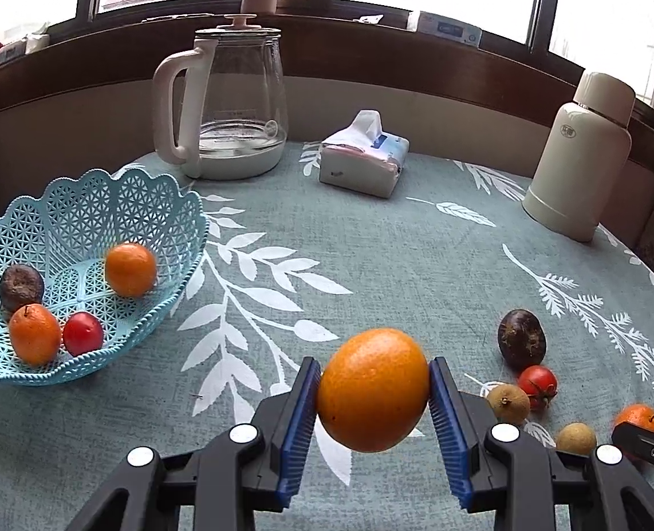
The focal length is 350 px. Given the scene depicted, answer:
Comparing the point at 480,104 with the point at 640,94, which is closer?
the point at 480,104

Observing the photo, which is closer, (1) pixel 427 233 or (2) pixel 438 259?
(2) pixel 438 259

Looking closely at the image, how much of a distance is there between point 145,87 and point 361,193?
47.7cm

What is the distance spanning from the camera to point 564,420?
0.580 ft

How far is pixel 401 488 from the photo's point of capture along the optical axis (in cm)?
14.7

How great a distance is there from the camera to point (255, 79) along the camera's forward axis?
383 mm

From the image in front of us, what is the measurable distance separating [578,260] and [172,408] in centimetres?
44.3

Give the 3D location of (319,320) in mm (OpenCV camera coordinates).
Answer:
(-6, 37, 239)

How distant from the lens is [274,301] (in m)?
0.25

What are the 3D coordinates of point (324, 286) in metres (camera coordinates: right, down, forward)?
(-0.002, 0.016, 0.268)

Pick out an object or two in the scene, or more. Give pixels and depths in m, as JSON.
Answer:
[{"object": "mandarin", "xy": [638, 416], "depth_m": 0.144}, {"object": "dark fruit", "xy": [521, 339], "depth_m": 0.209}, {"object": "tablecloth", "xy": [375, 259], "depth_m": 0.302}, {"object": "orange", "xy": [372, 390], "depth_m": 0.099}, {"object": "tomato", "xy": [538, 386], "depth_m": 0.180}, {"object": "light blue basket", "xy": [71, 270], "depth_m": 0.239}]

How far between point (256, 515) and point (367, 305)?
166 millimetres

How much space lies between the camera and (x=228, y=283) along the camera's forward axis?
10.19 inches

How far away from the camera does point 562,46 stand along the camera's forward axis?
599 mm

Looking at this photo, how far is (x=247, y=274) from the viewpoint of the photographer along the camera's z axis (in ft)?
0.88

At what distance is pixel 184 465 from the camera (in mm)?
74

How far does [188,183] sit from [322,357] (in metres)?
0.29

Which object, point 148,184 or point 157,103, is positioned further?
point 157,103
